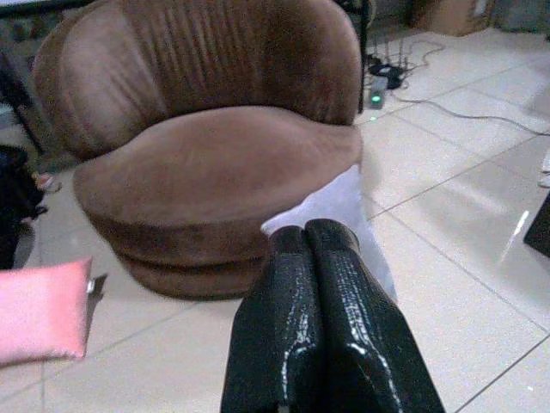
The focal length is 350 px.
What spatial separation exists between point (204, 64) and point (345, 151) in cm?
51.2

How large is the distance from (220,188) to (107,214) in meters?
0.273

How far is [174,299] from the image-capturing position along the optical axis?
101.5cm

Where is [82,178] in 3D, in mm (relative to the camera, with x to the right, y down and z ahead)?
(-500, -71, 893)

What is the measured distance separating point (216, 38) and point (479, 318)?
106.5cm

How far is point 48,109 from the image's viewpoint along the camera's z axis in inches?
34.31

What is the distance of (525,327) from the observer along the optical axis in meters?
0.879

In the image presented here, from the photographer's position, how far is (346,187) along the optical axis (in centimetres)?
77.9

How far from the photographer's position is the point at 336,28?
2.956 feet

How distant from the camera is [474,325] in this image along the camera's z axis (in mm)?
893

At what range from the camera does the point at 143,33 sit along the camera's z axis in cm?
99.4

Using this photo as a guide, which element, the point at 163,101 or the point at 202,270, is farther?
the point at 163,101

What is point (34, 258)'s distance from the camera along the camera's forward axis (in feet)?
3.945

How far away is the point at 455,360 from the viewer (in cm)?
83.5

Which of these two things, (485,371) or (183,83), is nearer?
(485,371)

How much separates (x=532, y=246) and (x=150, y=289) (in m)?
1.160

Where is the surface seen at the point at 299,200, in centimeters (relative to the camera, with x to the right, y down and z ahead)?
(5.0, -1.4, 78.6)

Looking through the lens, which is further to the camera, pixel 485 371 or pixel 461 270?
pixel 461 270

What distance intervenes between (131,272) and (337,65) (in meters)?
0.805

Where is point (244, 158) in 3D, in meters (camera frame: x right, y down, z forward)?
(-0.077, -0.112, 0.829)

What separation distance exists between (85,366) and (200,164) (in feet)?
1.975
